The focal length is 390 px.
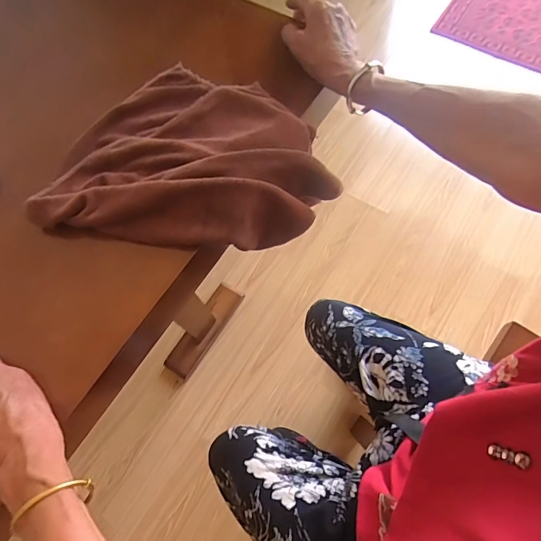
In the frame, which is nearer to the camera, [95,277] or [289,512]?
[95,277]

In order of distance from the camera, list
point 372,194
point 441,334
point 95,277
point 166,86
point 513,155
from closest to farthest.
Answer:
point 513,155 < point 95,277 < point 166,86 < point 441,334 < point 372,194

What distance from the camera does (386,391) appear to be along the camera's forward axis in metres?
0.536

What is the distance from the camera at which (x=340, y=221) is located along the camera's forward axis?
1196 millimetres

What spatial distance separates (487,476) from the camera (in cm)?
27.1

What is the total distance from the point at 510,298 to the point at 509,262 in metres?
0.102

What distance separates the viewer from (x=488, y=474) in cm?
27.2

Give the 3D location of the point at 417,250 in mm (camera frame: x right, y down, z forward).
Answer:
(441, -62, 1168)

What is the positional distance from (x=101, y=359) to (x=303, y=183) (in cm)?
28.9

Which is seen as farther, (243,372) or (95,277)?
(243,372)

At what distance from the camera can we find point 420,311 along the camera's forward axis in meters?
1.098

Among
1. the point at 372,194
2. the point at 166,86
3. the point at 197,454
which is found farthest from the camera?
the point at 372,194

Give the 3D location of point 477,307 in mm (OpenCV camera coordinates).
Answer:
(578, 102, 1085)

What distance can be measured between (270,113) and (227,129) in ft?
0.170

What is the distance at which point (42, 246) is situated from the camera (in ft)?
1.399

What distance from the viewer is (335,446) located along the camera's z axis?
0.938 meters

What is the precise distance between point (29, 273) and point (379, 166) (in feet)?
3.405

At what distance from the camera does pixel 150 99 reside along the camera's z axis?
459 mm

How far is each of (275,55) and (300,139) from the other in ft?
0.851

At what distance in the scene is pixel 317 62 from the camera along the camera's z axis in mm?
443

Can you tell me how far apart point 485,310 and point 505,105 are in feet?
2.941

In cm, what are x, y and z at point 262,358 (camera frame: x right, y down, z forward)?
(-2.3, 23.8, 104.8)

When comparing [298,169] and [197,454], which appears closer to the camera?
[298,169]
